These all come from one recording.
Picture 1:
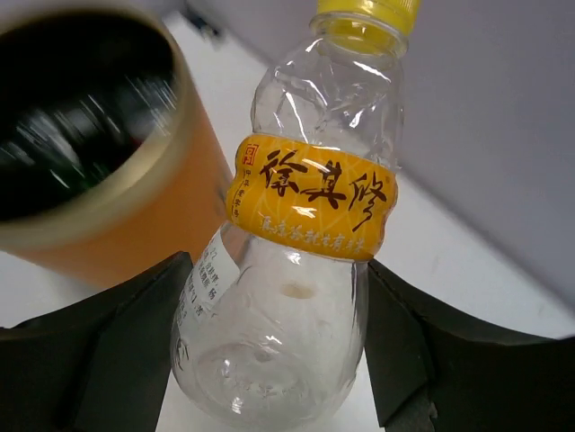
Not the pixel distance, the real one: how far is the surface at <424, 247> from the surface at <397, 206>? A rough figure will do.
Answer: 7 cm.
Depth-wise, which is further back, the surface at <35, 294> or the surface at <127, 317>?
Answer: The surface at <35, 294>.
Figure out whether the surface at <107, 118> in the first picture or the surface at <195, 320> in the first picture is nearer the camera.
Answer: The surface at <195, 320> in the first picture.
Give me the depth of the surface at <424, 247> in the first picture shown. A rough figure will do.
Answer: 47 cm.
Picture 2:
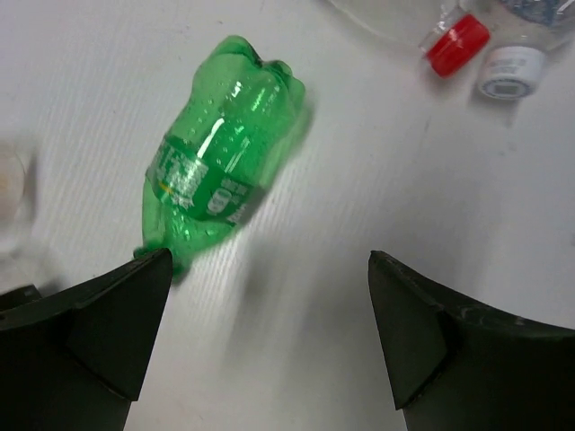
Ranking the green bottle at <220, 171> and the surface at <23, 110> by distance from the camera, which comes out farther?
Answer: The surface at <23, 110>.
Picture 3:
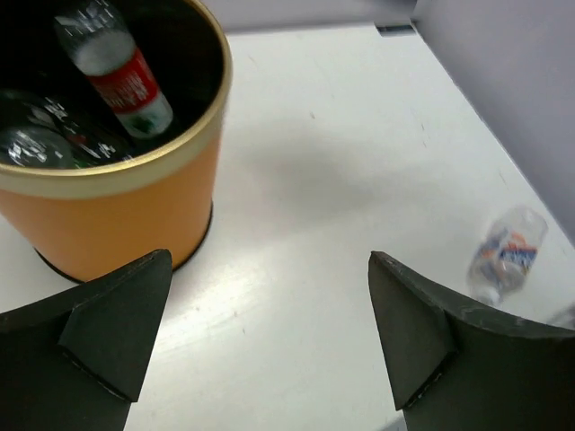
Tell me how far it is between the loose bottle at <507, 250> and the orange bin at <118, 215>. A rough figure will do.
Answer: 54 cm.
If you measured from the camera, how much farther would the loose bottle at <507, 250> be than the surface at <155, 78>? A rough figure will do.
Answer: 15 cm.
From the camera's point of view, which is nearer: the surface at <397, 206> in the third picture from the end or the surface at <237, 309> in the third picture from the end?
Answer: The surface at <237, 309> in the third picture from the end.
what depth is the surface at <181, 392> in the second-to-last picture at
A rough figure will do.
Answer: 24 cm.
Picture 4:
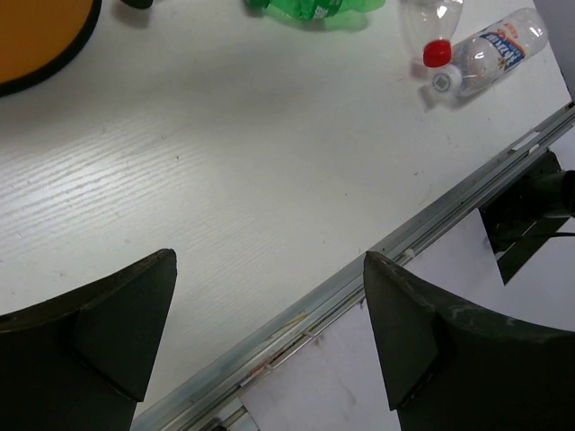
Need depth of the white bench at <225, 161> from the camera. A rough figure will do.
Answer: 34 cm.
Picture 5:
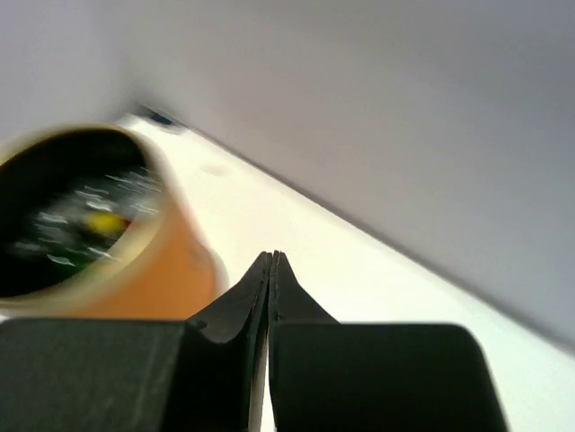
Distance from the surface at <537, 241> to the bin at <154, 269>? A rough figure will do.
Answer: 42 cm.
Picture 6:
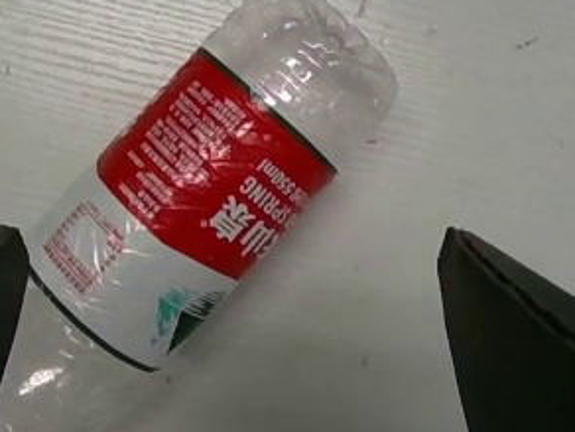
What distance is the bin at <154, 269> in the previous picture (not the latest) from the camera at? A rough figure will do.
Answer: 35 cm.
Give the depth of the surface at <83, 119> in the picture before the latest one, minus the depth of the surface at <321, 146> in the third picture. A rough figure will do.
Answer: 13 cm.
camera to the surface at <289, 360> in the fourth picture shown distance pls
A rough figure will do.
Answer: 35 cm.
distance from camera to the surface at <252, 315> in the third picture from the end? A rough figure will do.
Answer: 34 cm.
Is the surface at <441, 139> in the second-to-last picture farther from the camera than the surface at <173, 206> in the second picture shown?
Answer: Yes.
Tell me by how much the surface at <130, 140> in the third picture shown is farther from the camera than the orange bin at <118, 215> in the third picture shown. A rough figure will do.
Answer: 14 cm.
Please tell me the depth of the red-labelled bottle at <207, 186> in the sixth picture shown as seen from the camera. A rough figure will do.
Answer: 24 cm.
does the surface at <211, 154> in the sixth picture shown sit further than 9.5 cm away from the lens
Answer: Yes.
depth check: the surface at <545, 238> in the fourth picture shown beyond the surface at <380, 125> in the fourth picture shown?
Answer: Yes.
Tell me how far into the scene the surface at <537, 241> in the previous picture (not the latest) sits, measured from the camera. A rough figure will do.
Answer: 40 cm.
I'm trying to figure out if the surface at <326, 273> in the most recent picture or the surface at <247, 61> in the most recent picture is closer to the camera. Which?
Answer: The surface at <247, 61> in the most recent picture.
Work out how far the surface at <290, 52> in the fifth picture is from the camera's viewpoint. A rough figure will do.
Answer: 44 cm.
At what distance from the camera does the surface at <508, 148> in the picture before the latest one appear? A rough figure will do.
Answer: 34 cm.
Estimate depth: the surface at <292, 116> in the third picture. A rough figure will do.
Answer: 62 cm.
